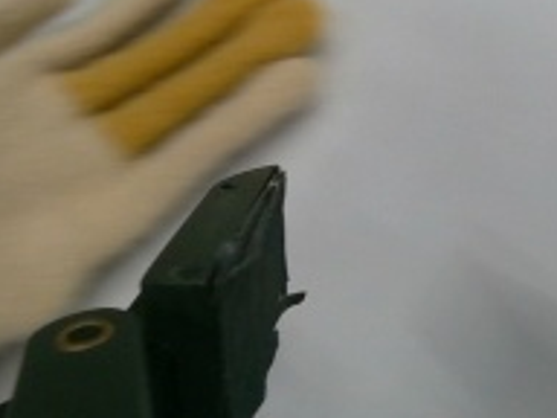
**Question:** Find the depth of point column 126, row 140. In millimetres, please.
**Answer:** 159 millimetres

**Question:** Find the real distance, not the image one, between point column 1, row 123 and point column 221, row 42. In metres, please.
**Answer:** 0.056 metres

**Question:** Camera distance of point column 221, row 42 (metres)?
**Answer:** 0.173 metres

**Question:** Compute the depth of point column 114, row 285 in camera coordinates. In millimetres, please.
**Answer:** 156 millimetres

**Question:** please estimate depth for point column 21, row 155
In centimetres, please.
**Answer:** 15.7 centimetres

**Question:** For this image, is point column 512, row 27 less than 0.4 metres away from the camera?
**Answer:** yes

